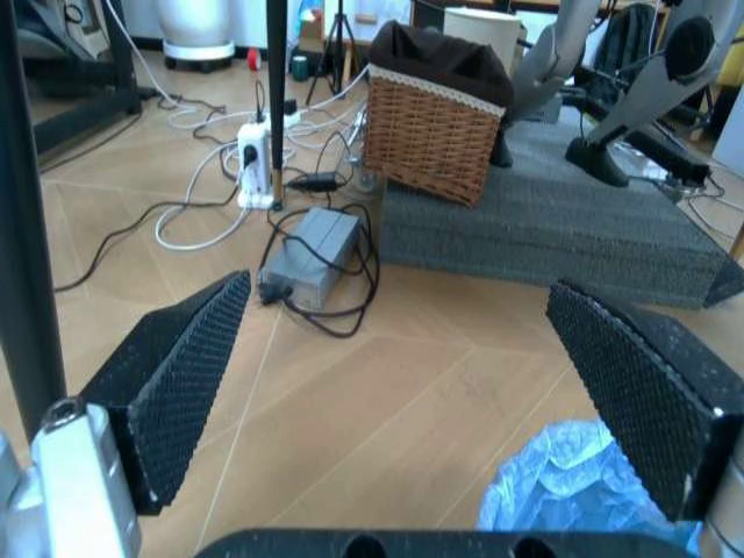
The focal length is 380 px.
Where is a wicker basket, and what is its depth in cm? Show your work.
Pixel: (430, 138)
Opposite edges: (368, 117), (488, 157)
Span in the image = sqrt((488 - 368)^2 + (157 - 117)^2) = 126 px
Physical span ≈ 27.3 cm
Distance from the camera = focal length * physical span / span in the image = 380 * 27.3 / 126 = 82.3 cm
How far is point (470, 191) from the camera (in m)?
0.855
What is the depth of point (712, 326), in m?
0.807
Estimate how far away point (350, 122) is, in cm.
159.9
